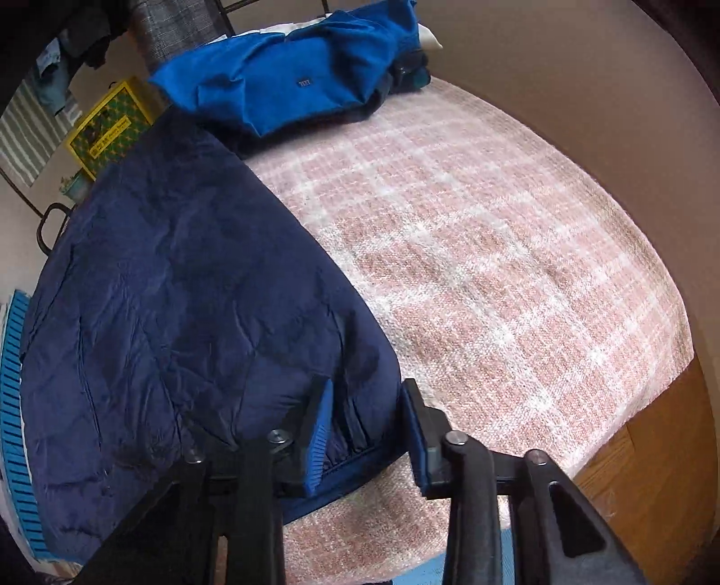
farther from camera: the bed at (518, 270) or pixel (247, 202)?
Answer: pixel (247, 202)
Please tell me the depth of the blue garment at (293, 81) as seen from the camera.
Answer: roughly 18.6 centimetres
